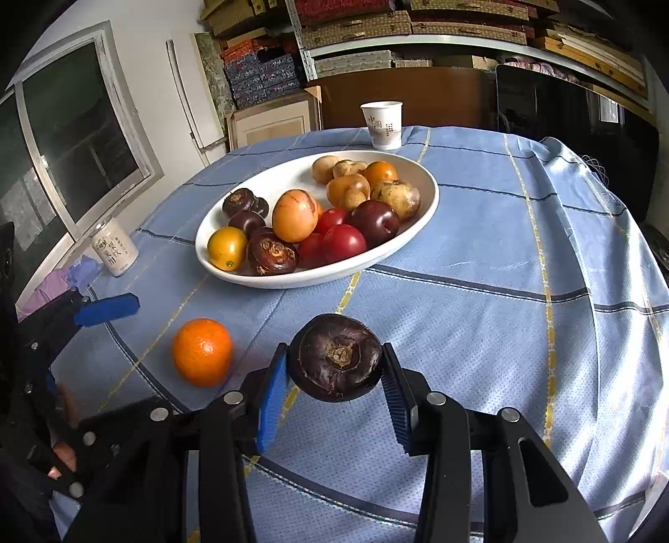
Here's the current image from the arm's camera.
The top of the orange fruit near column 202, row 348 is 43 millimeters above the work surface.
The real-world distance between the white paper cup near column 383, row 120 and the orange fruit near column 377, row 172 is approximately 192 millimeters.
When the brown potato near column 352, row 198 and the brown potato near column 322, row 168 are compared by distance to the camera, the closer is the brown potato near column 352, row 198.
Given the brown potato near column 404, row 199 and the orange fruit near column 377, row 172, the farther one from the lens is the orange fruit.
